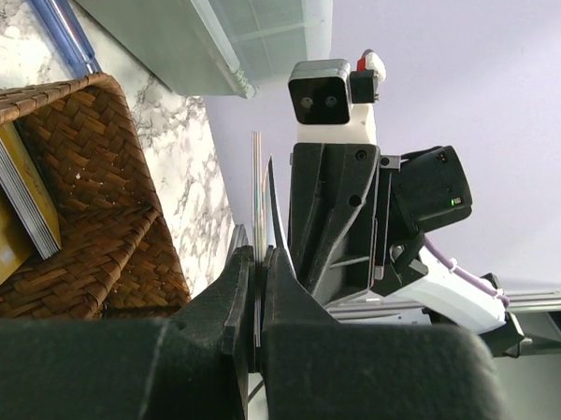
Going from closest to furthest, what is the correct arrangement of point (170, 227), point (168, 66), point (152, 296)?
point (152, 296)
point (168, 66)
point (170, 227)

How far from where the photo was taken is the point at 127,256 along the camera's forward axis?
0.676 ft

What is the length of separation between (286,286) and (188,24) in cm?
28.8

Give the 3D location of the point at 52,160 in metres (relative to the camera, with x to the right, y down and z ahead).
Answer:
(-0.149, -0.033, 0.237)

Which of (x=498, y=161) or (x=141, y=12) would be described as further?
(x=498, y=161)

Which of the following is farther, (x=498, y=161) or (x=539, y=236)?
(x=539, y=236)

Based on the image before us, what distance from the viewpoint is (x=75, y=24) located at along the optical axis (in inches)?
10.56

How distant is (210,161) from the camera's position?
0.67m

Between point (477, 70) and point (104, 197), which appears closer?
point (104, 197)

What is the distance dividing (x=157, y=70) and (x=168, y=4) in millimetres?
153

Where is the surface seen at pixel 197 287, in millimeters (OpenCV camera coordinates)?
(-123, 116, 543)

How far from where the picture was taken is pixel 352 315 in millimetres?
927

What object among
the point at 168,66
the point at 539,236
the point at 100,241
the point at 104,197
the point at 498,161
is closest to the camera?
the point at 100,241

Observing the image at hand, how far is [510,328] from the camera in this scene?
1.504 feet

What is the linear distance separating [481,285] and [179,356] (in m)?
0.50

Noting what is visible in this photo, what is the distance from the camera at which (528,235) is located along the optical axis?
0.82 metres

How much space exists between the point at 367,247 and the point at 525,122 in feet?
2.00

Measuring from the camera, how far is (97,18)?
31.9cm

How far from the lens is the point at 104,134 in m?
0.23

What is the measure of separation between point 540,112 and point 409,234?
0.51 m

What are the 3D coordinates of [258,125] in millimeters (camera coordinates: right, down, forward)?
(-42, -162, 702)

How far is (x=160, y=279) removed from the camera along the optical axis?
11.24 inches

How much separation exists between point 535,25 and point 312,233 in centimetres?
60.1
